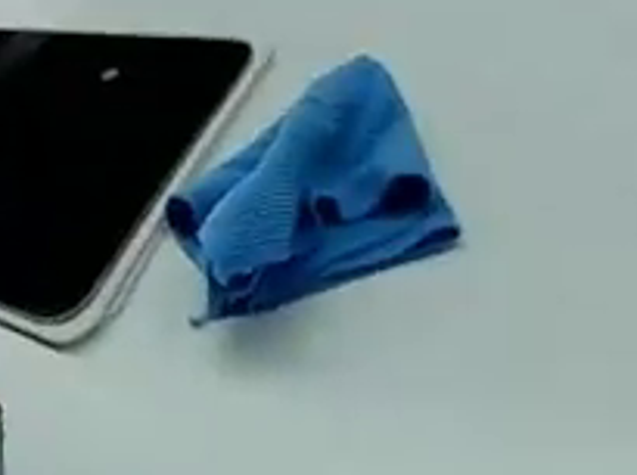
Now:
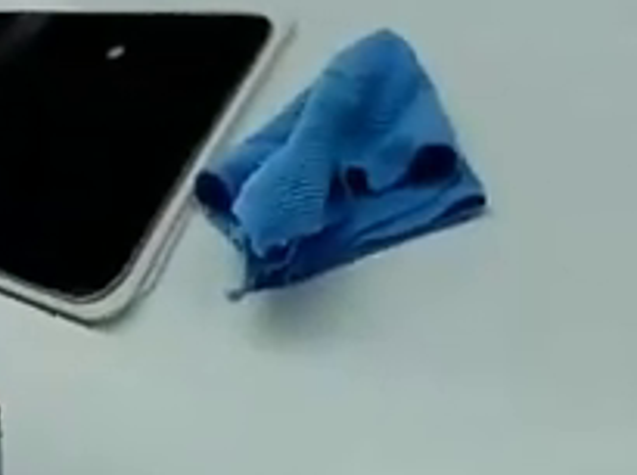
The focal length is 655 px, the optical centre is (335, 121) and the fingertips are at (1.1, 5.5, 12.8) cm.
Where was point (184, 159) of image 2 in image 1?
[158, 183]
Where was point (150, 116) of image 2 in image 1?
[132, 138]
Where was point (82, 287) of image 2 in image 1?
[50, 308]
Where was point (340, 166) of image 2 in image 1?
[310, 194]
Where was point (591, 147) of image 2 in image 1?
[571, 176]
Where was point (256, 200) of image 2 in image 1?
[221, 227]
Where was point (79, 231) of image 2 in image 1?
[54, 251]
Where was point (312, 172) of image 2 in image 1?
[279, 200]
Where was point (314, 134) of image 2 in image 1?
[284, 162]
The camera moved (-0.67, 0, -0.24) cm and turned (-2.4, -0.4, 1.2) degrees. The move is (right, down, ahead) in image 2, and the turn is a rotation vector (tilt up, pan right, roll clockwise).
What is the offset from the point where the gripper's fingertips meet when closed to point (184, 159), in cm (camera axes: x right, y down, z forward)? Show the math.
In image 1: (158, 183)
Lens distortion: too large to triangulate
Depth by eye: about 24.3 cm
Right of the camera = (x - centre x) * depth / focal length = (184 - 335) * 24.3 / 655 = -5.6 cm
Down from the camera = (y - centre y) * depth / focal length = (159 - 121) * 24.3 / 655 = 1.4 cm
From the fingertips = (right, down, depth) - fingertips = (-5.6, 1.4, 24.3) - (1.1, 5.5, 12.8) = (-6.7, -4.1, 11.5) cm
Would the fingertips close on that exact spot? no
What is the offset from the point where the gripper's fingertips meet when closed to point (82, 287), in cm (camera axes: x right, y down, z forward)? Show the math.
In image 1: (50, 308)
Lens distortion: too large to triangulate
Depth by eye: about 20.8 cm
Right of the camera: about -8.7 cm
Down from the camera: about 5.7 cm
From the fingertips = (right, down, depth) - fingertips = (-8.7, 5.7, 20.8) - (1.1, 5.5, 12.8) = (-9.8, 0.2, 8.0) cm
Would the fingertips close on that exact spot? no
